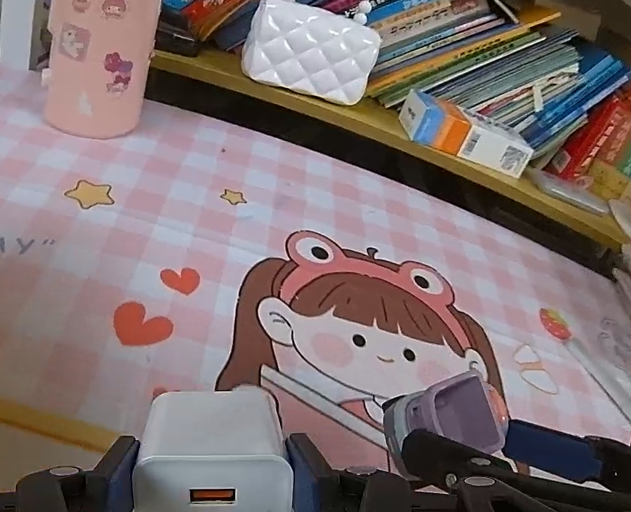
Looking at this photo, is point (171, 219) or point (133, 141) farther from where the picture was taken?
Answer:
point (133, 141)
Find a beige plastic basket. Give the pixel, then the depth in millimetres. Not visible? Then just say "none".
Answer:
none
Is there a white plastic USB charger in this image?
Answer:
Yes.
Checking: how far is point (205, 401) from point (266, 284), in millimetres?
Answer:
217
